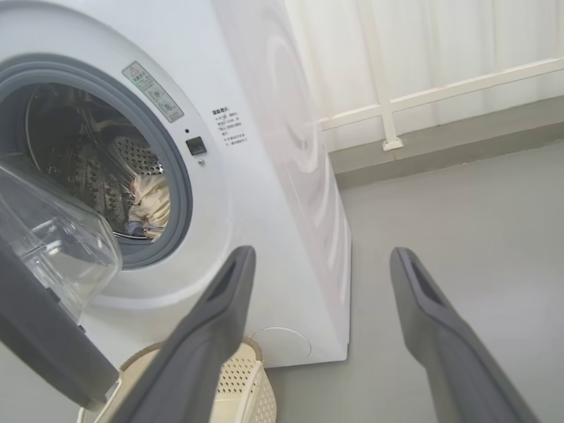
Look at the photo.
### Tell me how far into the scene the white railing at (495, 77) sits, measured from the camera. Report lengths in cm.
115.9

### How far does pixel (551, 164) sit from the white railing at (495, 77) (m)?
0.384

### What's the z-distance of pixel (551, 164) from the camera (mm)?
976

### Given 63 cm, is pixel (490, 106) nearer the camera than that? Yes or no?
no

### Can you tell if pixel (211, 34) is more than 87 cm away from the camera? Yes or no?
no

